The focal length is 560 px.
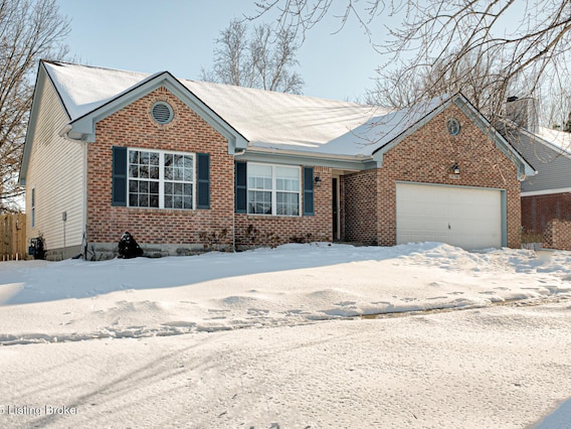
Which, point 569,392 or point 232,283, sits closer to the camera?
point 569,392

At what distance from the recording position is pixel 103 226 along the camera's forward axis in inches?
523

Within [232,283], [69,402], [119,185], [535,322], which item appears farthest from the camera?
[119,185]

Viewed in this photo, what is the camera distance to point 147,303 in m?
7.33

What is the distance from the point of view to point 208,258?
499 inches

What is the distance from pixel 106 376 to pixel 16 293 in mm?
4257

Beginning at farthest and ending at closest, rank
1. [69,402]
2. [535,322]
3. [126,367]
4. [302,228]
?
[302,228]
[535,322]
[126,367]
[69,402]

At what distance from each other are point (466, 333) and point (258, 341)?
7.71ft

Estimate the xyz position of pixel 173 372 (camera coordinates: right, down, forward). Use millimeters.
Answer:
(-931, 1306, 4683)

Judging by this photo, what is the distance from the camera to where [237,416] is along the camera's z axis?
3805 millimetres

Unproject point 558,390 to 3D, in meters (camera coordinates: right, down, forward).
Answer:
(2.15, 1.38, 4.42)

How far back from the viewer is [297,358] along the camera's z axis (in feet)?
16.9

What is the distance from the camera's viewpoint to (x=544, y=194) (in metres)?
26.1

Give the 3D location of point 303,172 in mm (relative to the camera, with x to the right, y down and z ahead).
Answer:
(516, -1225, 16528)

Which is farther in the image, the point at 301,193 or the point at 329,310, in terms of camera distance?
the point at 301,193

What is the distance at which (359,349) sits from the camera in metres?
5.45

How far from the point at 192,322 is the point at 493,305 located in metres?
4.52

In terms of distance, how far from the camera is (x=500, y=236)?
19.6 m

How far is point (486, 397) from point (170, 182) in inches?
438

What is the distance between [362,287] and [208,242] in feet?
20.7

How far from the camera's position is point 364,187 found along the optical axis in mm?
17795

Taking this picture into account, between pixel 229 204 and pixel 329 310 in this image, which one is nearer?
pixel 329 310

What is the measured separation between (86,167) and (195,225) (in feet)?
9.73
